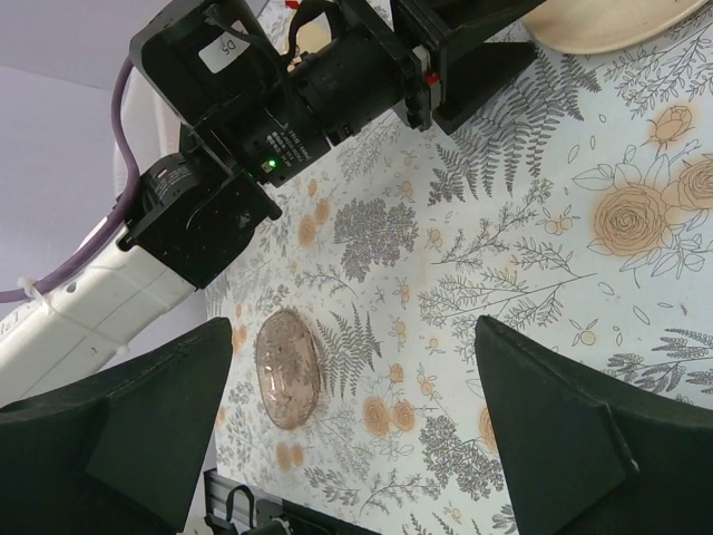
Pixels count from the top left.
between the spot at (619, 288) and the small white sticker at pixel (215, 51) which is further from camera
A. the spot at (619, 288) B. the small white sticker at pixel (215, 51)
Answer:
A
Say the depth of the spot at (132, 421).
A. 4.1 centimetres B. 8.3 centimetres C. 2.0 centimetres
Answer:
B
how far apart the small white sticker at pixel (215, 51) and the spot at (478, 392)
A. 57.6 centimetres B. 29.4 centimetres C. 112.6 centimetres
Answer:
B
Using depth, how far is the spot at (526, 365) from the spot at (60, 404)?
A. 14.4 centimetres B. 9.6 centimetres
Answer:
B
